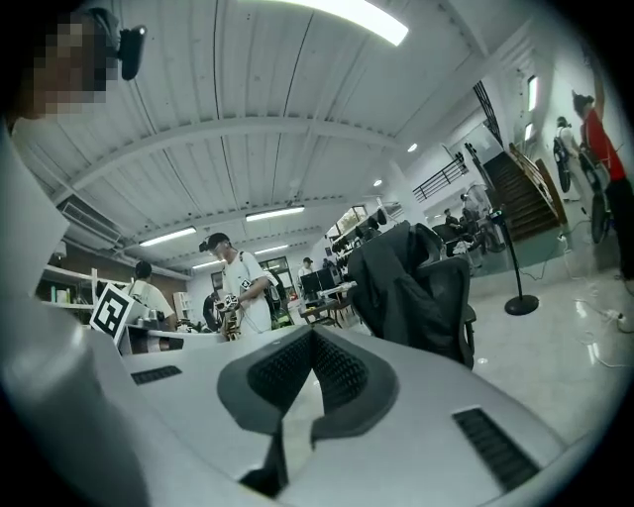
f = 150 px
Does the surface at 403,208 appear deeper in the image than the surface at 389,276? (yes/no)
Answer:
Yes
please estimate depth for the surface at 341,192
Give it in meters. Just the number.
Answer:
3.63
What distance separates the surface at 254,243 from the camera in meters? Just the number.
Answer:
4.47
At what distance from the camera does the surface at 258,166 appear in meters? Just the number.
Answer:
2.04
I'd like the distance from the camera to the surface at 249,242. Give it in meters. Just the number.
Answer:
4.43
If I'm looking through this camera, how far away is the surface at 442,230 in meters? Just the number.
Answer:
2.20
